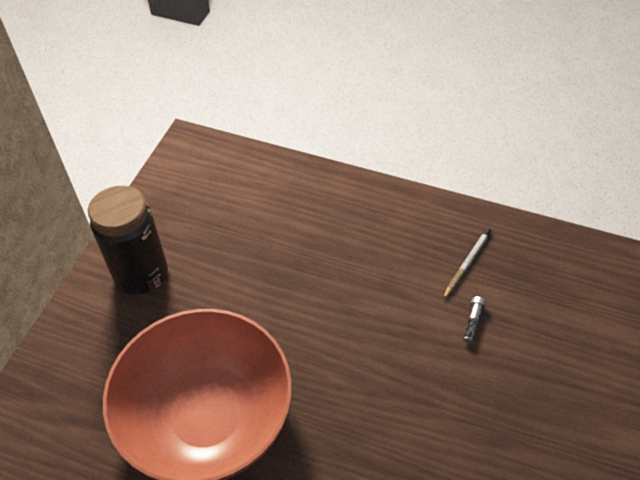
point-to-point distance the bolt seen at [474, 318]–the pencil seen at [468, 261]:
7.8 centimeters.
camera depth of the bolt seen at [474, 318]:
74.4 centimeters.
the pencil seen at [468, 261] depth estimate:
79.5 centimeters.
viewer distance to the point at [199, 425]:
68.3 centimeters.
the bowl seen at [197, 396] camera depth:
70.1 centimeters.
